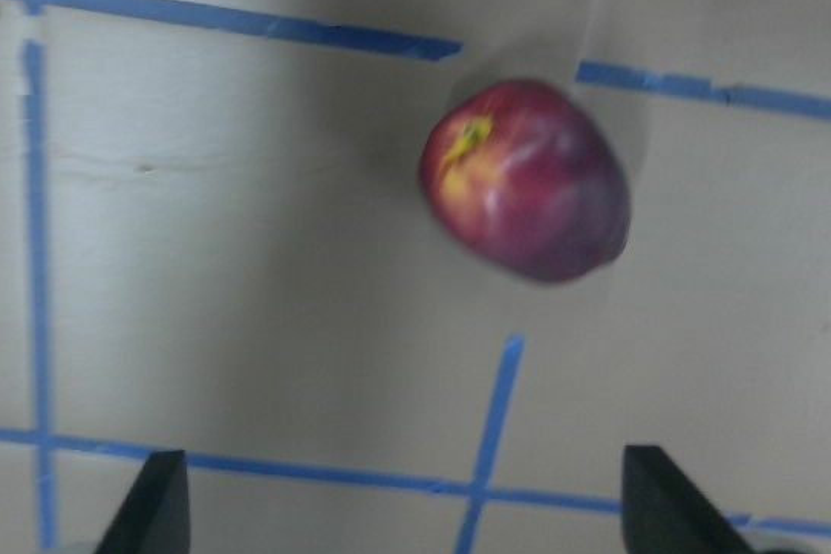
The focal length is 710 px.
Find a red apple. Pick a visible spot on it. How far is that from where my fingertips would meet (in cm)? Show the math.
Where the fingertips would meet: at (400, 462), depth: about 16.0 cm
Red apple: at (522, 178), depth: about 28.2 cm
Forward = object depth - fingertip depth = 28.2 - 16.0 = 12.2 cm
Right of the fingertips: about 5.8 cm
Down from the fingertips: about -6.9 cm
Total distance = sqrt(forward^2 + right^2 + down^2) = sqrt(12.2^2 + 5.8^2 + (-6.9)^2) = 15.2 cm
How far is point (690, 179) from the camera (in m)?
0.33
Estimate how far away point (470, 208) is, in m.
0.29
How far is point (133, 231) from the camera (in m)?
0.34
